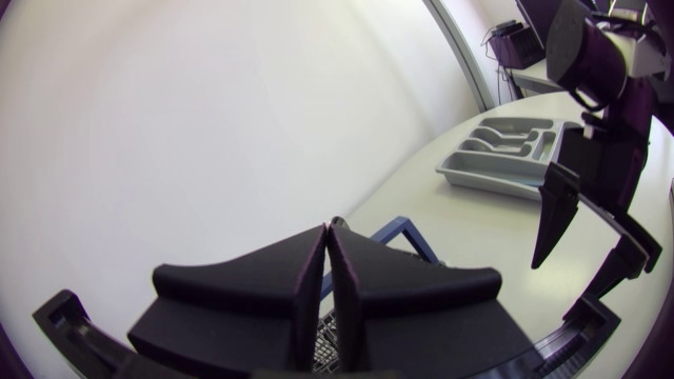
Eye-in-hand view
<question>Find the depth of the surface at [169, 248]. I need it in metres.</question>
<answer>0.538 metres</answer>
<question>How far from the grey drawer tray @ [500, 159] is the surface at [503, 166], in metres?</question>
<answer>0.019 metres</answer>
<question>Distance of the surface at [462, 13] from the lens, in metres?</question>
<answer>1.191 metres</answer>
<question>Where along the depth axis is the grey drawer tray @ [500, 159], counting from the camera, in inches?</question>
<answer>17.4 inches</answer>
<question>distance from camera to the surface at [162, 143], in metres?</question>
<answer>0.535 metres</answer>
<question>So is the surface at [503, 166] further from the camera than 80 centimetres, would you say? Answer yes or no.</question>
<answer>No</answer>
